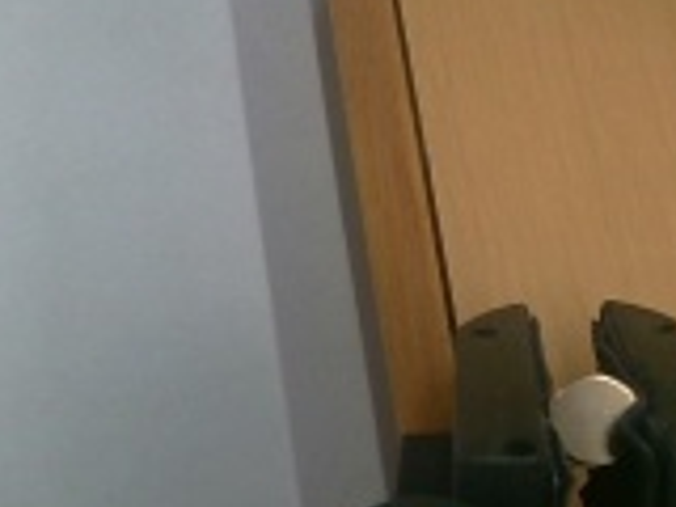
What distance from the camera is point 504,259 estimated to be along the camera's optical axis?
0.341ft

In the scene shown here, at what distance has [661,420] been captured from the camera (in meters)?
0.071

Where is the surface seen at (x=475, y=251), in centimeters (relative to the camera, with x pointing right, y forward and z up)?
(1.6, 10.4, 0.0)

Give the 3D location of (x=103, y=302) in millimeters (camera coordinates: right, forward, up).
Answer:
(-29, 121, -6)

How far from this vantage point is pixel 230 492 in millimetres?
120

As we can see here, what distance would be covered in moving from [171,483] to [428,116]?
56mm

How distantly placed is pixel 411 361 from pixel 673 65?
0.157ft

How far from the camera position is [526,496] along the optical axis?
0.070 metres

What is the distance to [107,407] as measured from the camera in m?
0.117

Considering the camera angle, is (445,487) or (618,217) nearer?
(445,487)

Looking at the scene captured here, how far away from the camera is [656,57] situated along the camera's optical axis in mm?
109

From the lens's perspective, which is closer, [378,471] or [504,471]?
[504,471]

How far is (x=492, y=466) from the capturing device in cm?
7.0

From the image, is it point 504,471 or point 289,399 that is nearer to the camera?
point 504,471

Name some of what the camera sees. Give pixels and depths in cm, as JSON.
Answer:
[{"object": "small silver round disc", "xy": [593, 420], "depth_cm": 7.6}]

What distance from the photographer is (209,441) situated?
121 mm

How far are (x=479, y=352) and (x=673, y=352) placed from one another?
1.8cm

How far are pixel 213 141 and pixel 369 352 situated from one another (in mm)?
37
